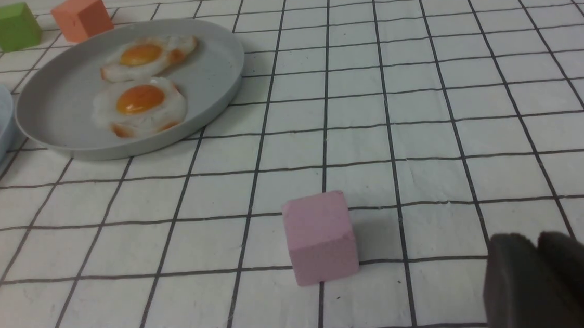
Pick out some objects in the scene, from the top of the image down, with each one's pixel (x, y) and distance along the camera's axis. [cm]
1. fried egg: [149, 56], 43.4 cm
2. fried egg: [148, 106], 38.5 cm
3. gray plate: [53, 109], 40.0 cm
4. pink cube: [321, 239], 23.9 cm

